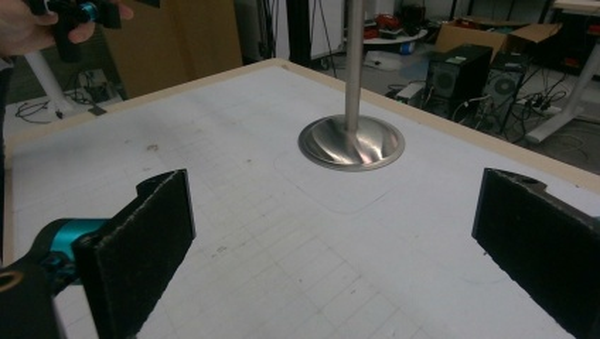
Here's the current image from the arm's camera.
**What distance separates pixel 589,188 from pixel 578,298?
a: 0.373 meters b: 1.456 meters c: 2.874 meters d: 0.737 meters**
a

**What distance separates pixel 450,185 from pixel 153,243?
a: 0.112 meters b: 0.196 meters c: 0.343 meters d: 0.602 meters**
c

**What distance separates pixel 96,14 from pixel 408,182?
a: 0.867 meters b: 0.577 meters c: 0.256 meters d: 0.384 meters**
d

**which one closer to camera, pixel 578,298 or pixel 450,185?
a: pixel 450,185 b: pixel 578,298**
b

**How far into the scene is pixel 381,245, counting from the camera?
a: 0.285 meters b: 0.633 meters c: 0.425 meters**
a

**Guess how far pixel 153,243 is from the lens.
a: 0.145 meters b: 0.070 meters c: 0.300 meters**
b

